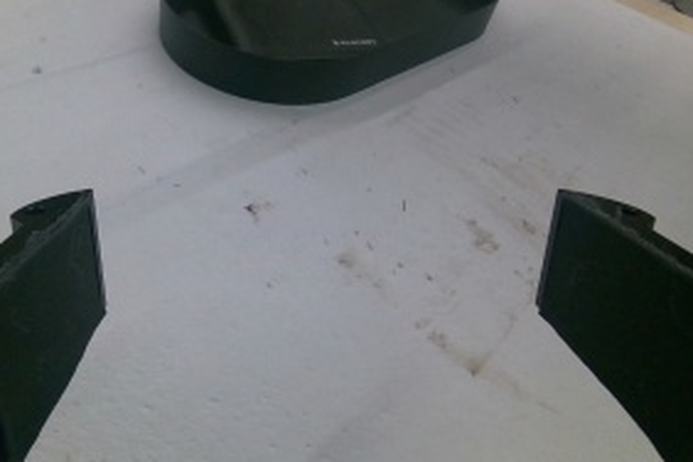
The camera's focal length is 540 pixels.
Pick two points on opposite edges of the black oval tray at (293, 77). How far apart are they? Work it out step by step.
Real size ≈ 24.6 cm
Edge pixels: (162, 4), (491, 21)
Size in the image = √((491 − 162)² + (21 − 4)²) = 329 px
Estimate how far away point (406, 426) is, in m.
0.195
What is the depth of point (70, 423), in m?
0.177
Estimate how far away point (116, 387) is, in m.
0.188
